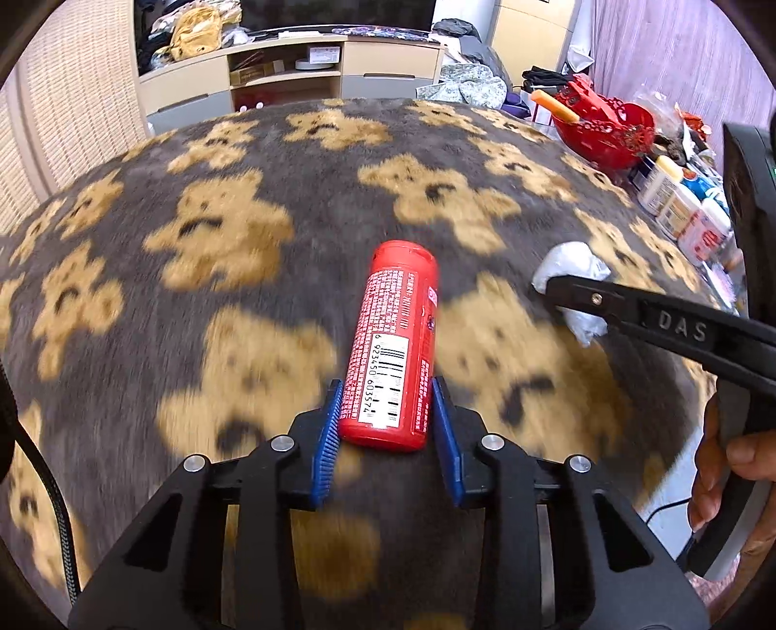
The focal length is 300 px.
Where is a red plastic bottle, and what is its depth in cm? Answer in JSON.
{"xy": [386, 397], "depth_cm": 9.9}
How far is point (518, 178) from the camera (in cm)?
25.7
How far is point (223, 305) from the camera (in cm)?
14.0
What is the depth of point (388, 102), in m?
0.356
